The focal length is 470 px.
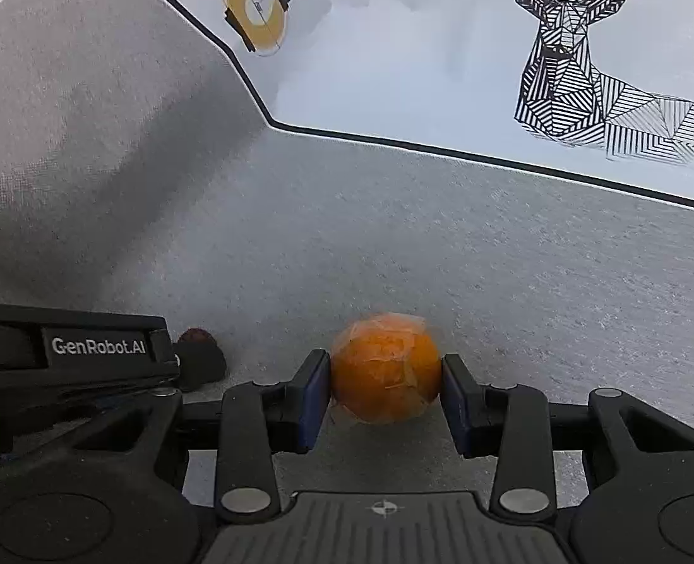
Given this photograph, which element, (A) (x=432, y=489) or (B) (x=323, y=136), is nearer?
(A) (x=432, y=489)

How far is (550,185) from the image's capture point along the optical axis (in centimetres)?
22.3

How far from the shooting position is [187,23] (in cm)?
22.3

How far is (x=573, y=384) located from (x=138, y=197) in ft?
0.738

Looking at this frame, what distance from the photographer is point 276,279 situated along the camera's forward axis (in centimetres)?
23.4

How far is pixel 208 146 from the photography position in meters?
0.259

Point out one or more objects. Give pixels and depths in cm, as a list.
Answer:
- grey sofa armrest (56, 102): 18.1 cm
- brown fruit (197, 337): 21.7 cm

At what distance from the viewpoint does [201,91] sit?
0.785ft

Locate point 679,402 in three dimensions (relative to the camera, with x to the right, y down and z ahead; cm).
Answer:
(12.8, 5.0, 14.8)

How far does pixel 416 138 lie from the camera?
0.861ft

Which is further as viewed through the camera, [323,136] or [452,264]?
[323,136]

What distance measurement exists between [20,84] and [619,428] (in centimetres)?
25.8

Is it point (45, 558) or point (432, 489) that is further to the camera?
point (432, 489)

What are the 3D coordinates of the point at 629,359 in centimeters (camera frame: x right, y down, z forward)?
(11.3, 3.3, 16.5)

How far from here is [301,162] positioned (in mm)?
273

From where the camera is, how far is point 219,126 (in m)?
0.260

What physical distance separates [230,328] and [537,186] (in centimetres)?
17.0

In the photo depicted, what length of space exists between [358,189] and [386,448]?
0.452ft
